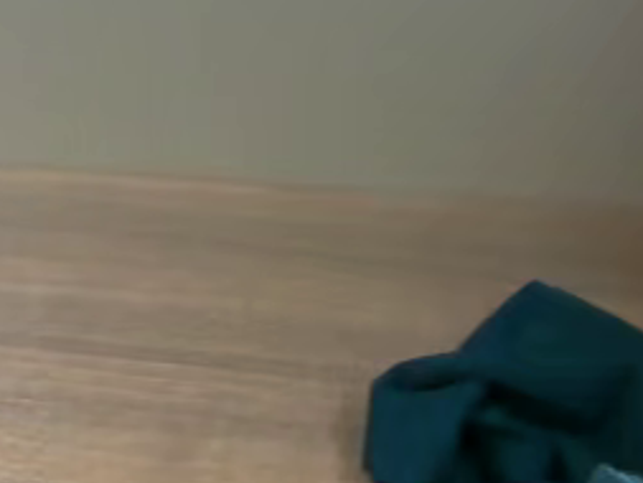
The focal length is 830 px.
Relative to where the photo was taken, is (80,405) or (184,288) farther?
(184,288)

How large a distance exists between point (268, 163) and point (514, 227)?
7.13 inches

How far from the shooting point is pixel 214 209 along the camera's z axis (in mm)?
579

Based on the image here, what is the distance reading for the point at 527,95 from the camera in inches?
23.67

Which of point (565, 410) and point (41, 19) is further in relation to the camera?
point (41, 19)

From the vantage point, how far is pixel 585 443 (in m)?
0.352

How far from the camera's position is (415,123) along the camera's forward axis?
0.609m

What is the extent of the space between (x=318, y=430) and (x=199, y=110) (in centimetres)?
29.3

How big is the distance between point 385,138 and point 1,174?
0.290 metres

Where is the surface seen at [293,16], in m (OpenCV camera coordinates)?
(-0.021, -0.156, 0.566)

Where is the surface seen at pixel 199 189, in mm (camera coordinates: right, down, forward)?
(-92, -39, 606)

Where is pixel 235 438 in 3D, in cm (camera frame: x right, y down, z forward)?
(-4.1, 8.9, 37.8)

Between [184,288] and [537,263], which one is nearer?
[184,288]

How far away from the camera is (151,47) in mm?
573

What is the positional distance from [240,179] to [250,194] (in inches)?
1.08

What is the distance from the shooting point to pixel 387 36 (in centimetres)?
57.6

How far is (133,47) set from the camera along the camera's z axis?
0.573 metres

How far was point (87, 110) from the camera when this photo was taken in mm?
596

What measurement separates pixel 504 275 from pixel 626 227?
5.07 inches

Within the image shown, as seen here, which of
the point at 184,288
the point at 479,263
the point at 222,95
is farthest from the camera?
the point at 222,95

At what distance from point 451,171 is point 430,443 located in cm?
31.8

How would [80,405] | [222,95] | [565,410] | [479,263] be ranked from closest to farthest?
1. [565,410]
2. [80,405]
3. [479,263]
4. [222,95]

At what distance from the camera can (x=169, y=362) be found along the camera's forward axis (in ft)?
1.384
